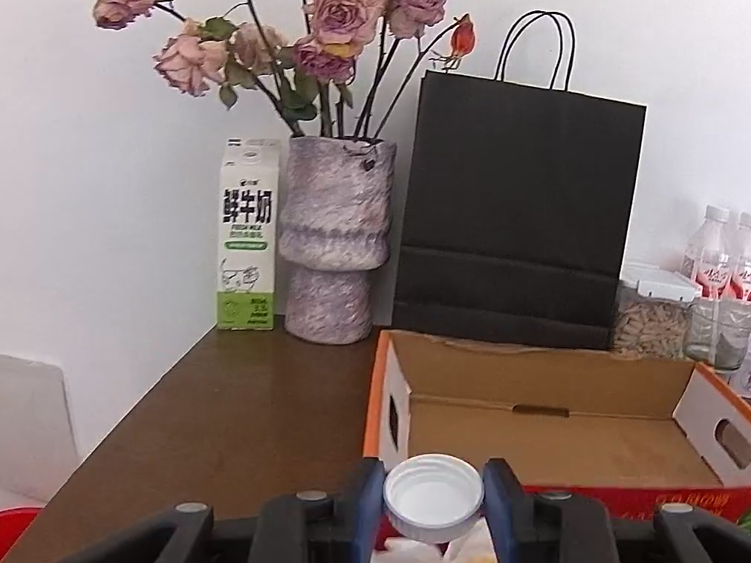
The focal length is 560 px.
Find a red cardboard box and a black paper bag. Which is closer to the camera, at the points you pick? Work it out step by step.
Red cardboard box: at (589, 432), depth ≈ 51.9 cm
Black paper bag: at (521, 209), depth ≈ 59.7 cm
Comparison: 51.9 < 59.7
Closer to the camera: red cardboard box
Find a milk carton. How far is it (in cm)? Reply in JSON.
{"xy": [247, 232], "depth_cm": 62.1}
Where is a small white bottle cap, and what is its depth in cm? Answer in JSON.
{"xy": [433, 496], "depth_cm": 14.0}
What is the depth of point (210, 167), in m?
0.69
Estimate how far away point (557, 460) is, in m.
0.47
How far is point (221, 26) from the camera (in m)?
0.48
